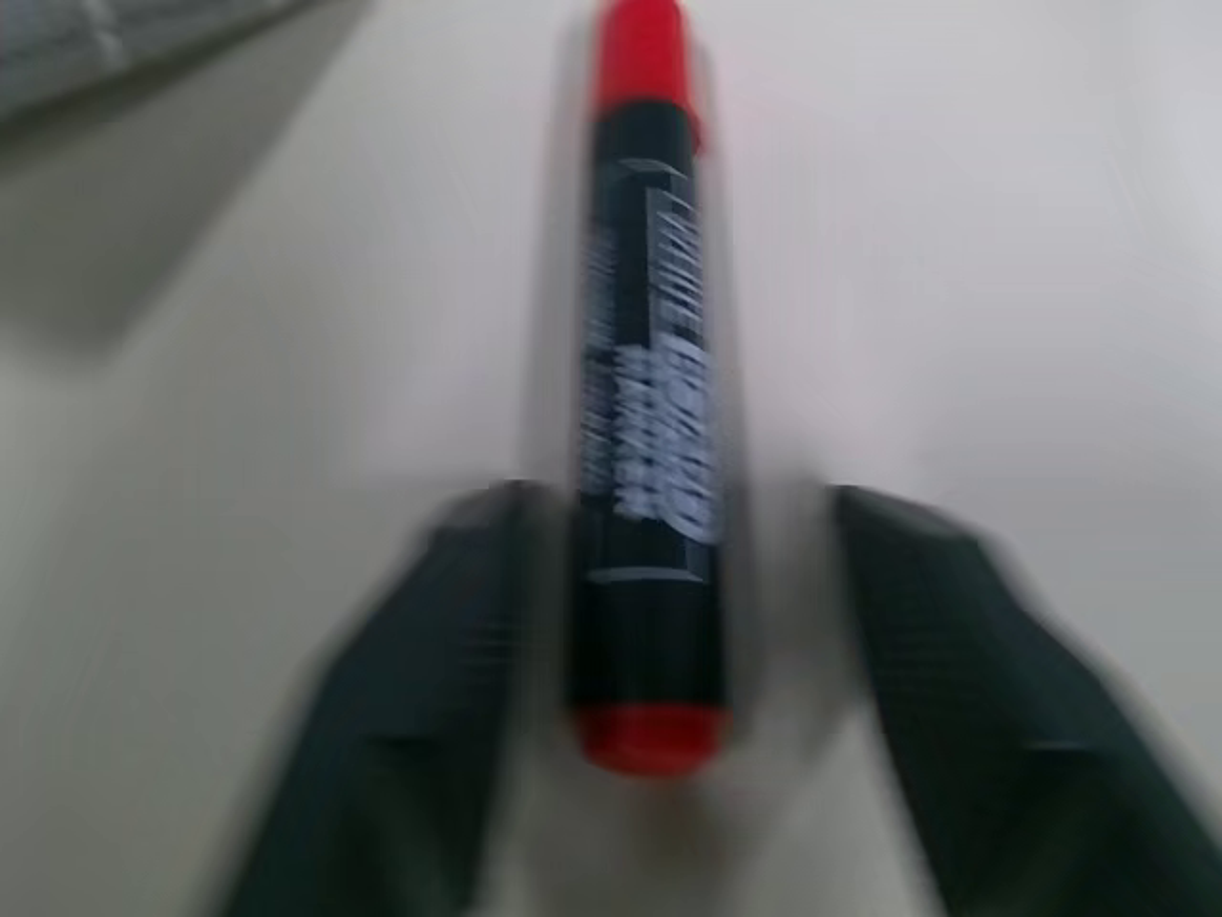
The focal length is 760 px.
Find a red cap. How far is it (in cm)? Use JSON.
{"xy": [642, 740], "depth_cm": 8.0}
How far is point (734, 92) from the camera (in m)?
0.125
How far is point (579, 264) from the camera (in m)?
0.114
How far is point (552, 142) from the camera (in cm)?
12.4
